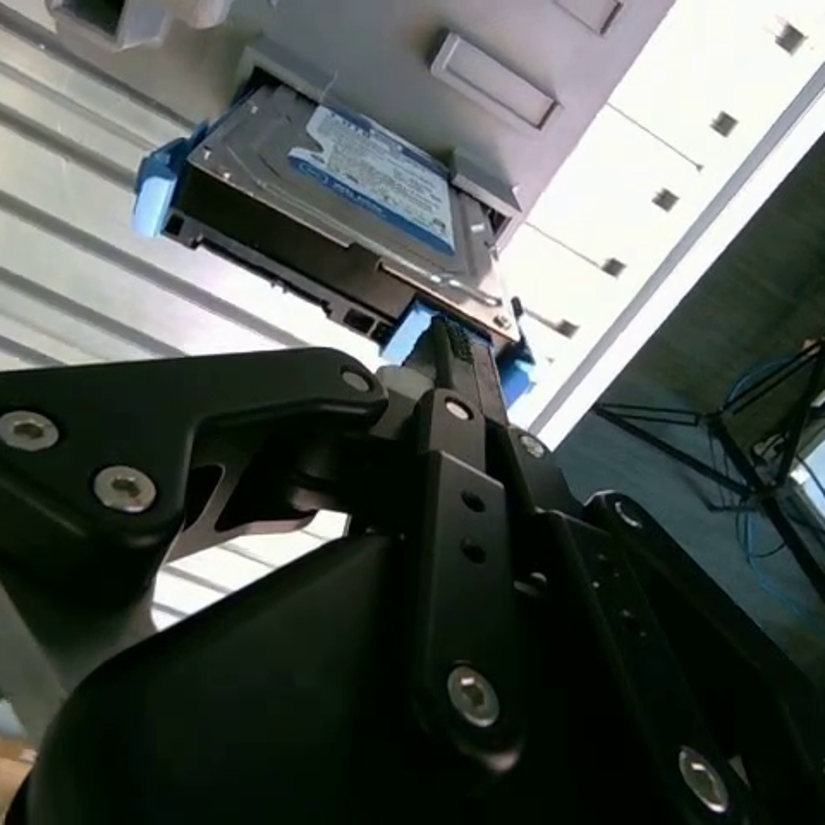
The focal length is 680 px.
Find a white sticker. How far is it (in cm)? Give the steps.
Pixel: (363, 162)
Opposite edges: (306, 130), (450, 212)
Span in the image = √((450 − 306)² + (212 − 130)²) = 166 px
Actual span ≈ 5.7 cm
Distance from the camera = focal length × actual span / span in the image = 680 × 5.7 / 166 = 23.3 cm
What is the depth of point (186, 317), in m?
0.360
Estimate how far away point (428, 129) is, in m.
0.298
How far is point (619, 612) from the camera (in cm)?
8.4
